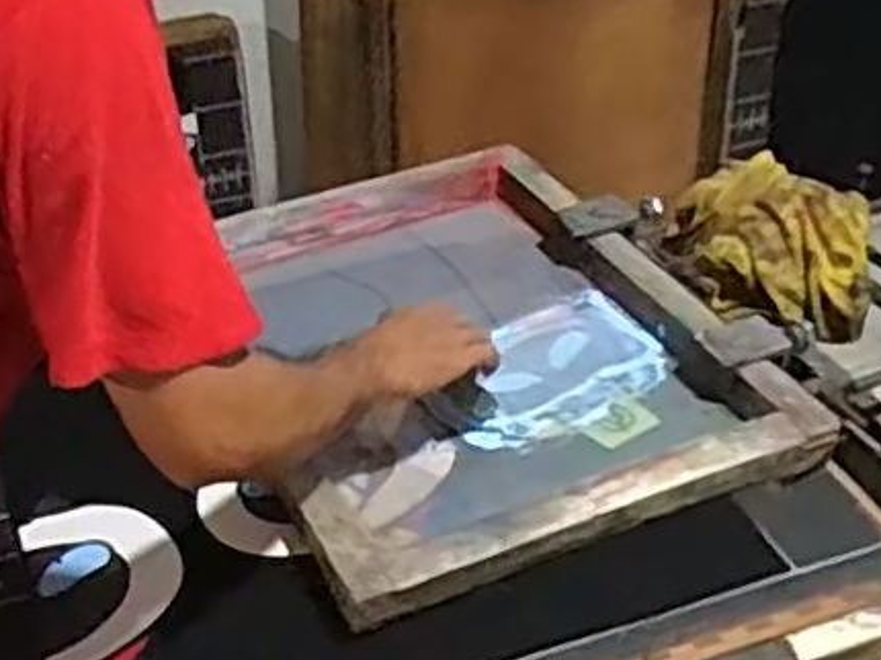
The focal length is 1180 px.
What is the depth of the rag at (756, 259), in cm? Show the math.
Endpoints: (665, 245), (871, 245)
Real size: about 22.3 cm
Size in the image = 871 - 665 = 206 px
Depth = focal length * real size / size in the image = 1180 * 22.3 / 206 = 127.7 cm
